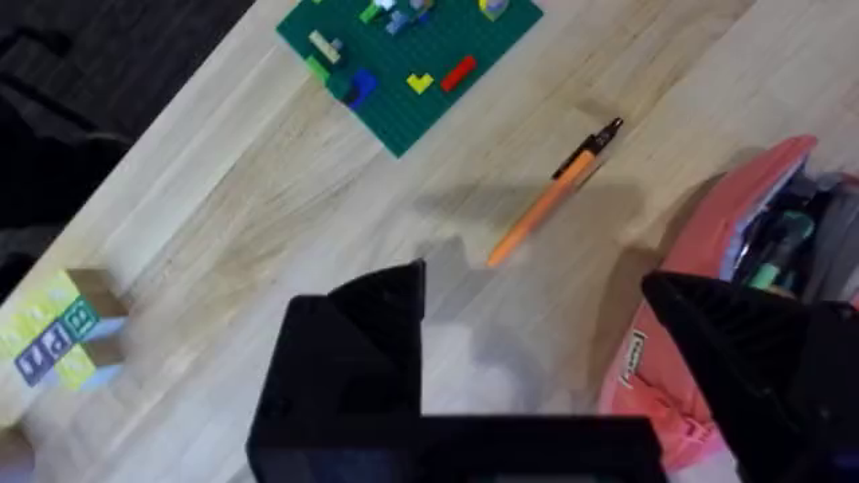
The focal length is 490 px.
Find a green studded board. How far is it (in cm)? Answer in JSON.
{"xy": [454, 32], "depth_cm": 39.4}
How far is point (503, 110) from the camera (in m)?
0.386
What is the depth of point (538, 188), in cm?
37.8
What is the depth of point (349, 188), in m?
0.405
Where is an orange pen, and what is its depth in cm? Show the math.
Position in the image: (571, 172)
Edges: (487, 261), (620, 119)
Apparent span = sqrt((620 - 487)^2 + (261 - 119)^2) = 195 px
Real span: about 14.4 cm
Distance = focal length * real span / apparent span = 490 * 14.4 / 195 = 36.2 cm
